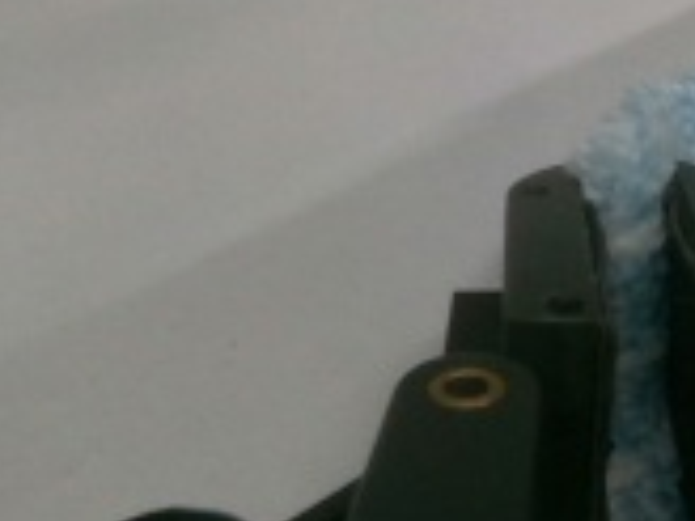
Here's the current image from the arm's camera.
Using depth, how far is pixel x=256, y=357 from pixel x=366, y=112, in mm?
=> 38 millimetres.
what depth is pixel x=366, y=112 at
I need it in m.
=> 0.133 metres.
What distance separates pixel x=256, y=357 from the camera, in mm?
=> 119 millimetres.
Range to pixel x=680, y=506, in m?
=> 0.088 metres.
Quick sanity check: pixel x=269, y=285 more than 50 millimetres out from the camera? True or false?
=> True.
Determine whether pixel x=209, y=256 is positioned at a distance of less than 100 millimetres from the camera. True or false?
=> False.
